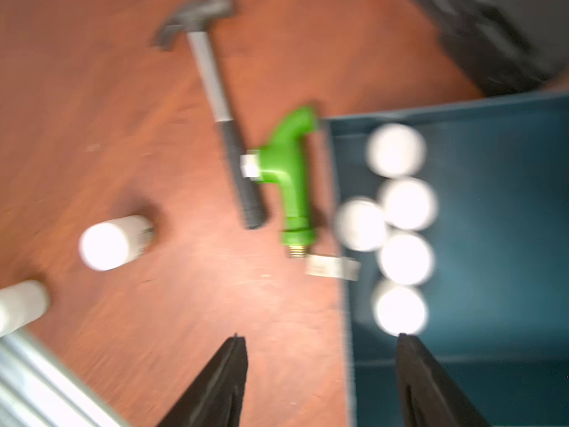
<question>How far must I translate sideways so my jaws align with the open teal drawer located at <519, 208>?</question>
<answer>Estimate: 14.8 cm right.</answer>
<question>In which lateral direction, left or right, does the green toy drill located at <287, 175> sit relative to the gripper?</question>
<answer>left</answer>
<question>How far forward along the gripper's axis does the green toy drill located at <287, 175> sit relative to the gripper's fingertips?</question>
<answer>12.6 cm.</answer>
